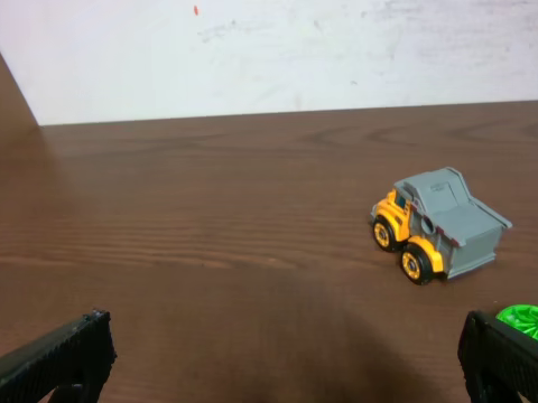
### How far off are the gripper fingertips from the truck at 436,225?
From the fingertips, the distance to the truck at 436,225 comes to 206 mm.

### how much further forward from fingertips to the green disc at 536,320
In the gripper's forward direction, the gap from the tips to the green disc at 536,320 measures 107 mm.

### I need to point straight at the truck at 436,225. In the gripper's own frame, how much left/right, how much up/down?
The alignment correction needed for the truck at 436,225 in the gripper frame is 115 mm to the right and 60 mm down.

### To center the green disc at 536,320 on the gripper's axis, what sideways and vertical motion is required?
To center the green disc at 536,320 on the tool axis, the gripper moves 168 mm to the right and 101 mm down.

